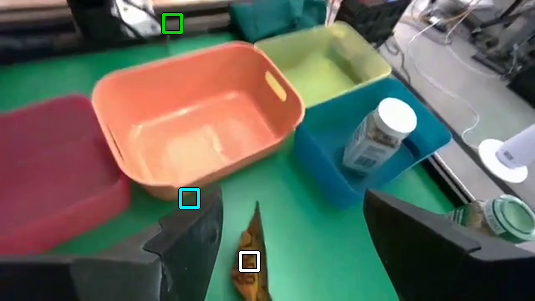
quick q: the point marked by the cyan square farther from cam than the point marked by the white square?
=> yes
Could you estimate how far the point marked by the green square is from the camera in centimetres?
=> 44.7
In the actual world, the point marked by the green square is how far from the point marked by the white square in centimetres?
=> 40.7
